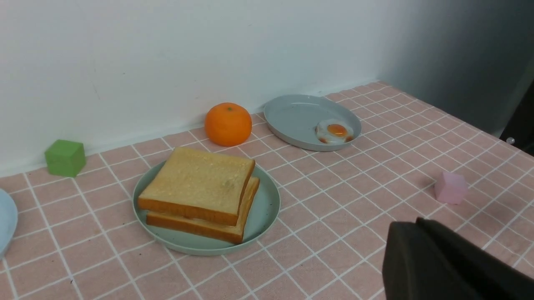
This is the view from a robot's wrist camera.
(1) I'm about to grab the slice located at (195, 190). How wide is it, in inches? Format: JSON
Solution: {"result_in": 4.4}
